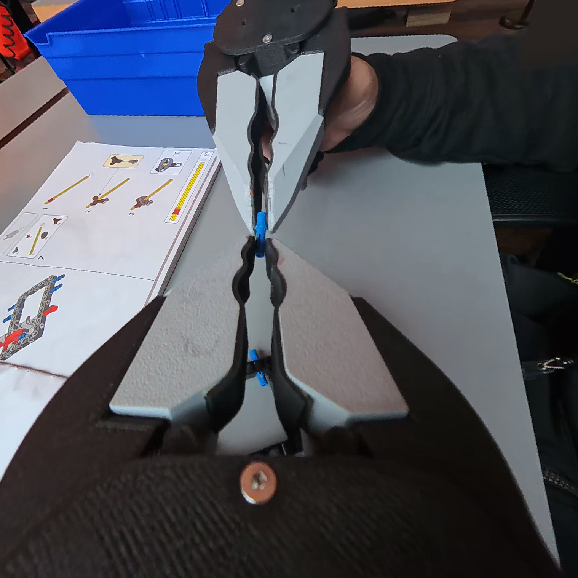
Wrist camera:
what is distance of the grey table at 390,259 to the camera
A) 0.433 m
B) 0.246 m
Answer: B
The blue bin at 133,61 to the grey table at 390,259, how far?
A) 0.174 m
B) 0.358 m
Answer: B
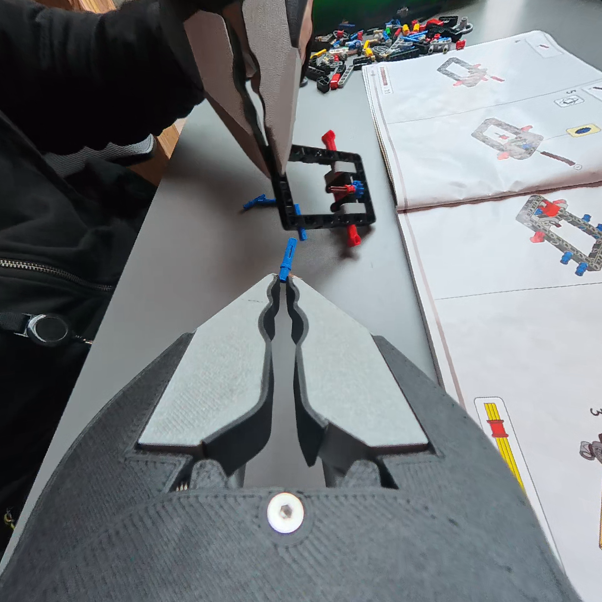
what is distance of the grey table at 220,165 to the camera
A) 1.168 m
B) 2.190 m
C) 0.332 m
D) 0.623 m
Answer: C
The grey table at 220,165 to the blue pin at 288,254, how far?
A) 0.231 m
B) 0.050 m
C) 0.108 m
D) 0.024 m
Answer: A
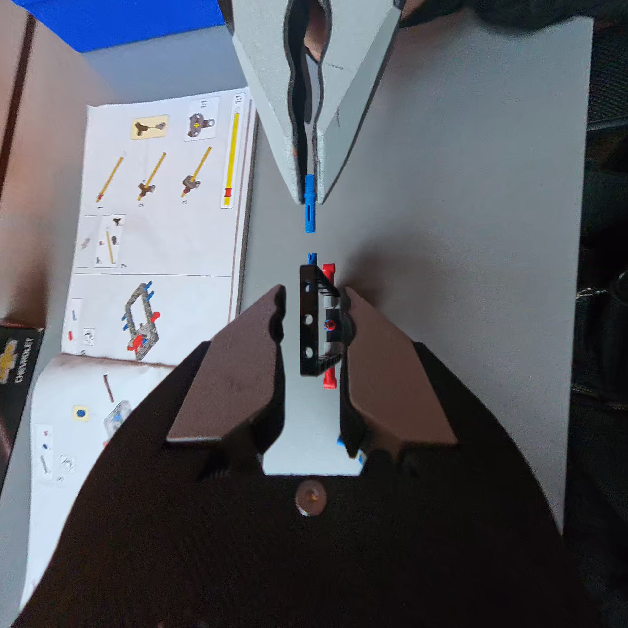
what is distance of the blue pin at 309,203 to the camera
A) 0.076 m
B) 0.033 m
C) 0.050 m
D) 0.116 m
Answer: D
The grey desk at 458,237 to pixel 68,561, how far?
A) 0.124 m
B) 0.235 m
Answer: B
